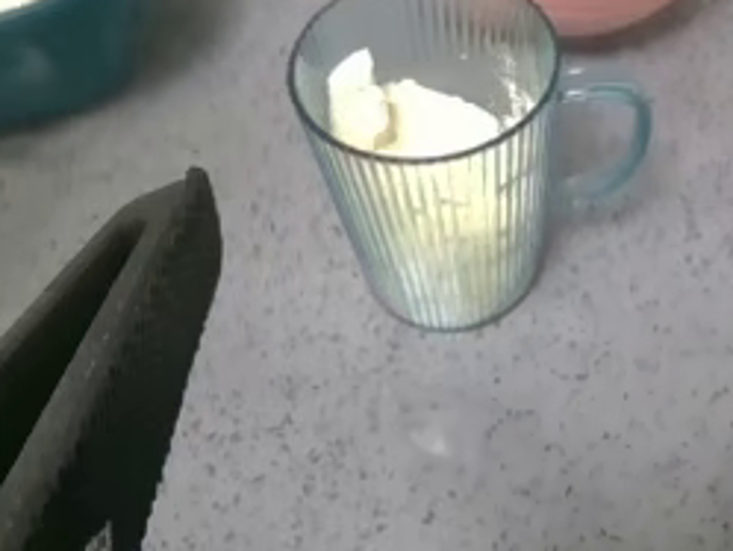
Q1. How far away does point <543, 499> sit from the point where this was shot?
A1. 0.324 m

Q2. What's the camera depth reading for point <422, 45>?
A2. 0.337 m

Q3. Nearer to camera: point <666, 39>, or point <543, 110>?
A3. Point <543, 110>

Q4. At what distance from the camera does point <166, 83> appear?
A4. 0.465 m

Q5. is the camera less than 0.3 m away from point <319, 363>
Answer yes or no.
A5. No

Q6. i need the depth for point <587, 131>
A6. 0.411 m

